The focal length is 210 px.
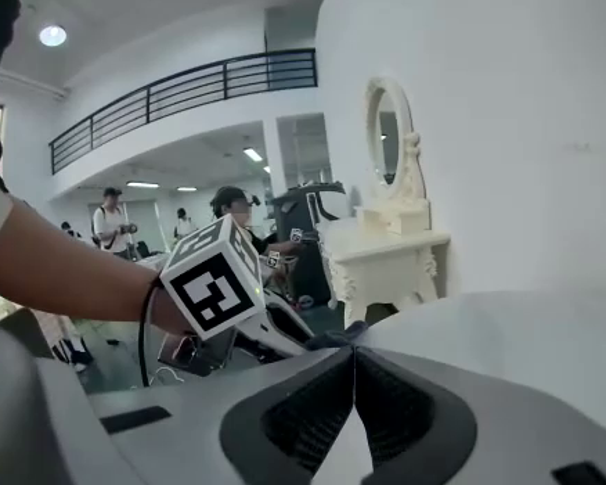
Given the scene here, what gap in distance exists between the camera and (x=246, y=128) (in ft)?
11.204

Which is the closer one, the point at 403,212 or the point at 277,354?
the point at 277,354

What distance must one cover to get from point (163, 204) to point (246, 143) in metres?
2.618

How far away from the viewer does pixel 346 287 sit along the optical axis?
0.713 meters

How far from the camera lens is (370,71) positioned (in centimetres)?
108.2

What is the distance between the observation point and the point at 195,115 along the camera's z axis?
10.870 feet

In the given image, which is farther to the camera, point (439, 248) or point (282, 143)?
point (282, 143)

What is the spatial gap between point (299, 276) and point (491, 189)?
157.1 centimetres

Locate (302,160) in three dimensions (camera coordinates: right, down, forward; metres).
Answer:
(-0.046, -1.400, 3.491)

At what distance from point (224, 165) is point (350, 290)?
4.384 meters

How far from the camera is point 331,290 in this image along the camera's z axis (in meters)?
1.730

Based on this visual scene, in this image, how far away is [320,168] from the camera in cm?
347.9

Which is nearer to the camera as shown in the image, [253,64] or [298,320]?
[298,320]

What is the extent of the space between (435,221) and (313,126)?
3.253m

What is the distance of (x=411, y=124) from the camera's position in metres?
0.778

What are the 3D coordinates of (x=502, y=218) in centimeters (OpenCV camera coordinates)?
(53.9, -7.4, 40.5)

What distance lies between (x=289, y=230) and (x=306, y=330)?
1537 mm

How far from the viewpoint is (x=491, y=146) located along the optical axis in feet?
1.298

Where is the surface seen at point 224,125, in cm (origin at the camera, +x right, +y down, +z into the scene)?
(-136.6, -191.7, 328.6)

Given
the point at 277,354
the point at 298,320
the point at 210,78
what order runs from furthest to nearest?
the point at 210,78 > the point at 298,320 > the point at 277,354

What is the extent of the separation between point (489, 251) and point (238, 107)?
3.960m

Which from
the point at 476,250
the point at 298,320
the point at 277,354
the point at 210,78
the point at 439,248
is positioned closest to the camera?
the point at 277,354

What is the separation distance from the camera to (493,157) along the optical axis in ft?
1.316
